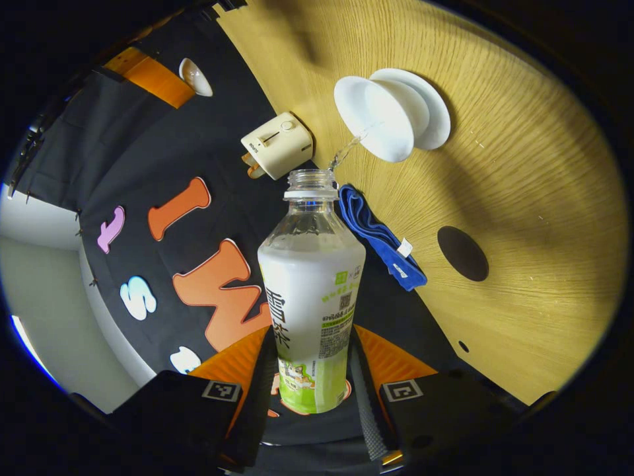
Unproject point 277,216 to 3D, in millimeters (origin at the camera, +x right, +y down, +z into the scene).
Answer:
(-121, -74, 630)

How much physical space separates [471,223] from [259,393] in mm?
230

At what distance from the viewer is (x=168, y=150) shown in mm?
531

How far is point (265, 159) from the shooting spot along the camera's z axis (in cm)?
43.5

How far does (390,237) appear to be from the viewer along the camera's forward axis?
44.8cm

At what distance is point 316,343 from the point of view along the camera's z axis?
0.302 ft

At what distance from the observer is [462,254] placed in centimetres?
22.3

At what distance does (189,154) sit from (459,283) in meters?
0.811

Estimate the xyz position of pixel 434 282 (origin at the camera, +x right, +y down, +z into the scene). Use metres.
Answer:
(0.246, 0.104, 0.386)

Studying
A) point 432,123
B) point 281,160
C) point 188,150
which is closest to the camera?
point 432,123

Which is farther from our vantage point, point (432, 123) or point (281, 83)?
point (281, 83)

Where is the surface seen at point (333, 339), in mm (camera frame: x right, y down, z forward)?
(9, 58, 95)

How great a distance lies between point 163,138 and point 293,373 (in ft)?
2.677

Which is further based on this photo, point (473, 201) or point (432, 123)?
point (473, 201)

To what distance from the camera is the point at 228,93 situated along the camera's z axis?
19.68 inches

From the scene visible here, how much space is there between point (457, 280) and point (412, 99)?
308 mm

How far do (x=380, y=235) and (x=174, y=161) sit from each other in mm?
690

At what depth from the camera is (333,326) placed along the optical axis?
0.092 metres

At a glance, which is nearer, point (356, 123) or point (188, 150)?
point (356, 123)

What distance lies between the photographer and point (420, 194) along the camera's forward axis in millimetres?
236

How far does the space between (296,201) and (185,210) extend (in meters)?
0.690

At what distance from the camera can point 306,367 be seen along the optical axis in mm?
97

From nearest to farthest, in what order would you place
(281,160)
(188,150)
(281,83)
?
(281,83)
(281,160)
(188,150)
